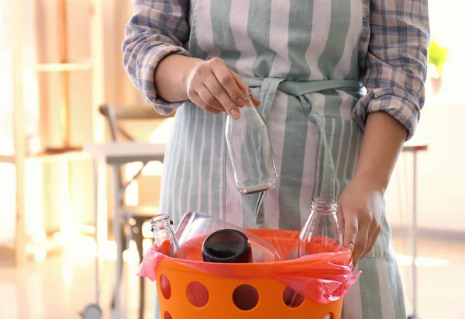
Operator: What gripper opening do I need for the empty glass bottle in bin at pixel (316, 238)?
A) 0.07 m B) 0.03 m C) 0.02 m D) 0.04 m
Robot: A
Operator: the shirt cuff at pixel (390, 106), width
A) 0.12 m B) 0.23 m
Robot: A
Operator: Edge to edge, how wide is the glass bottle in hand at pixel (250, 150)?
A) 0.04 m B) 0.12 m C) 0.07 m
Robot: C
